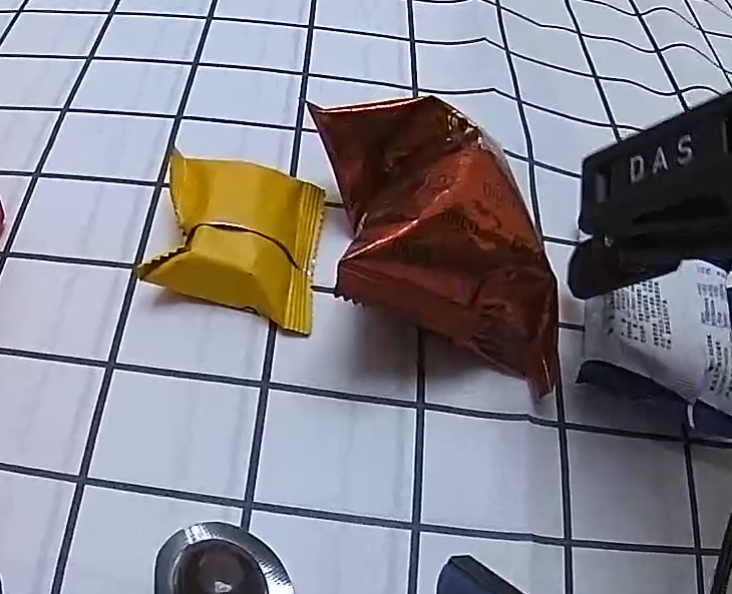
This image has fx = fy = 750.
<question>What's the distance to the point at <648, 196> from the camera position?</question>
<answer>The point at <648, 196> sits about 15.5 cm away.</answer>
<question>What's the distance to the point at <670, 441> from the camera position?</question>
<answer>The point at <670, 441> sits about 23.2 cm away.</answer>
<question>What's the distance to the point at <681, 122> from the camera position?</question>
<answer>The point at <681, 122> sits about 14.7 cm away.</answer>
